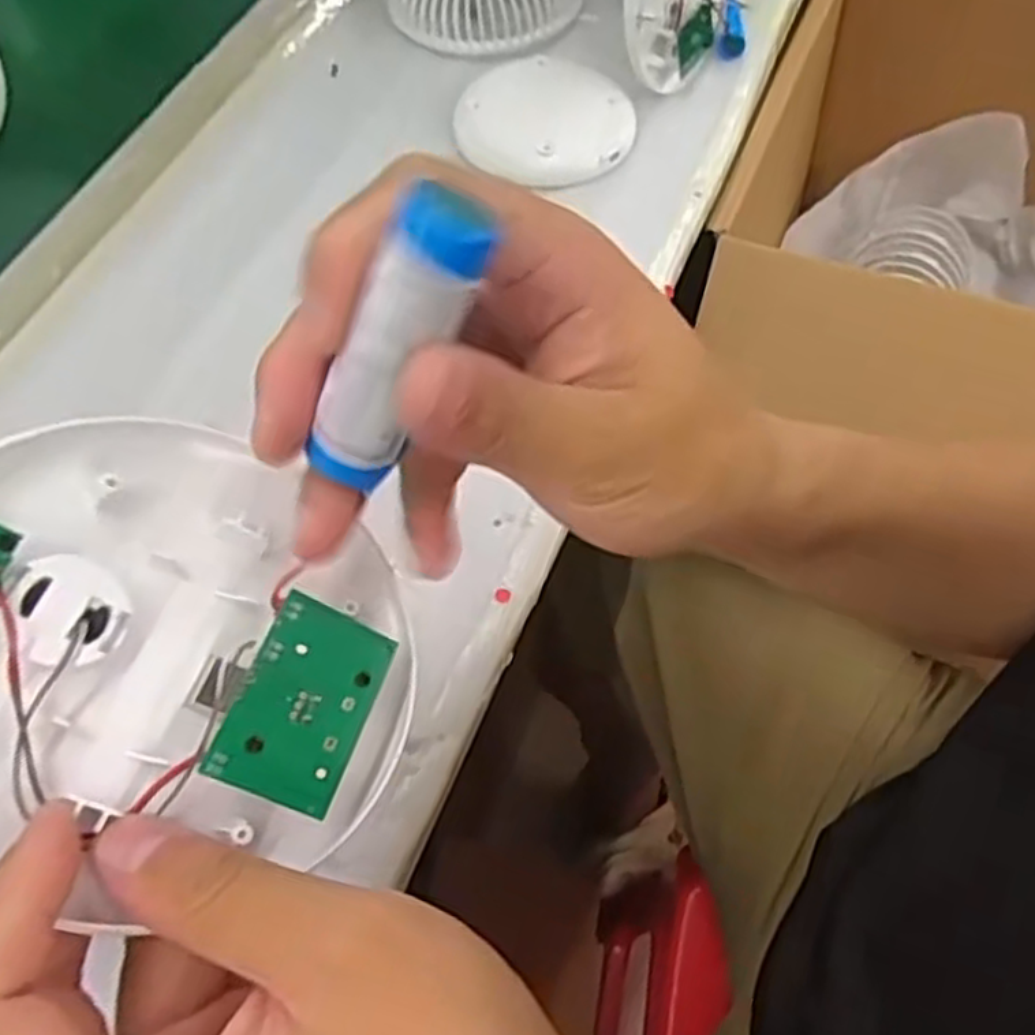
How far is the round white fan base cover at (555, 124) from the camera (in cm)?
55.5
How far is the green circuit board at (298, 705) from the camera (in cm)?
20.9
